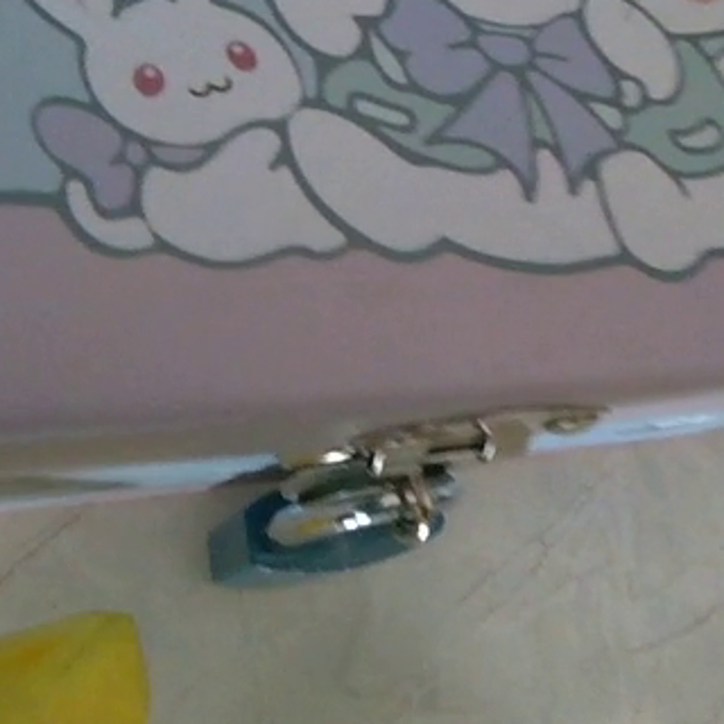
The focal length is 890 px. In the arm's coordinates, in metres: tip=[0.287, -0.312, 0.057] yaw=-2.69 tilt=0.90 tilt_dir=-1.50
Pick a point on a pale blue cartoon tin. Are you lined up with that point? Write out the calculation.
Pale blue cartoon tin: at (419, 71)
Going straight down, the gripper lands at: (344, 657)
Offset right in the image ≈ -0.020 m, ignoring height (the point only appears right of the landing spot because of the viewpoint)
Offset up in the image ≈ 0.042 m
Image right, in the arm's axes = (cos(yaw), sin(yaw)) = (cos(-2.69), sin(-2.69)) = (-0.900, -0.436)
Image up, in the arm's axes = (-sin(yaw), cos(yaw)) = (0.436, -0.900)
Move = offset right × image right + offset up × image up = -0.020 × (-0.900, -0.436) + 0.042 × (0.436, -0.900) = (0.036, -0.029) m
Target = tip + move = (0.287, -0.312) + (0.036, -0.029) = (0.323, -0.341) m
Distance to move = √(0.036² + (-0.029)²) = 0.046 m
Lined up (within 0.02 m)? 0.046 ≥ 0.02, so no
